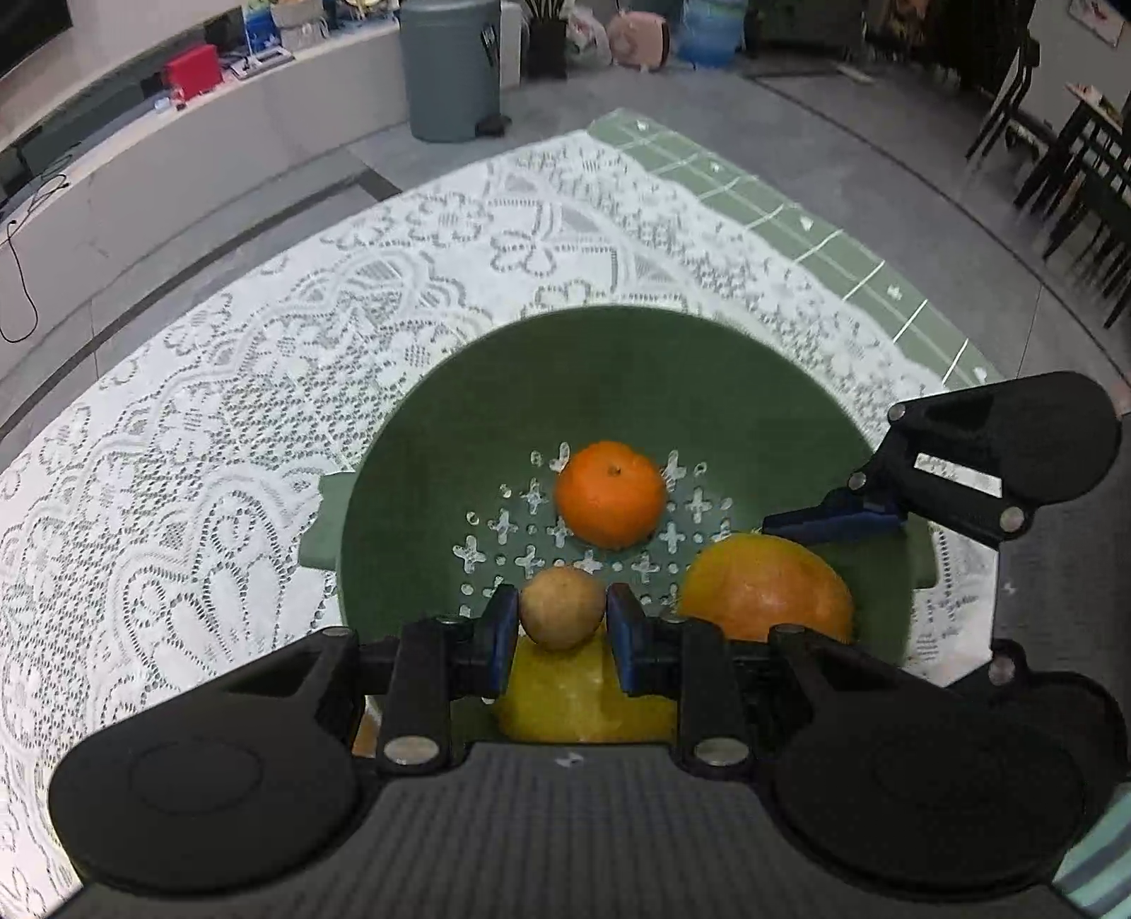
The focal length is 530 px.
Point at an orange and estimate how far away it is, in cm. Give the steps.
Location: (610, 493)
Opposite edges: (564, 469), (657, 523)
Size in the image = sqrt((657 - 564)^2 + (523 - 469)^2) = 108 px
Physical size ≈ 4.6 cm
Distance = focal length * physical size / size in the image = 530 * 4.6 / 108 = 22.6 cm
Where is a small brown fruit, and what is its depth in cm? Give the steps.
Location: (563, 601)
Opposite edges: (561, 567), (561, 650)
Size in the image = 650 - 567 = 83 px
Physical size ≈ 2.6 cm
Distance = focal length * physical size / size in the image = 530 * 2.6 / 83 = 16.6 cm
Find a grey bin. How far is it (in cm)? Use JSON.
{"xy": [449, 39], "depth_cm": 89.9}
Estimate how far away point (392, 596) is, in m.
0.173
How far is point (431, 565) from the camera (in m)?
0.210
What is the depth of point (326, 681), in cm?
7.6
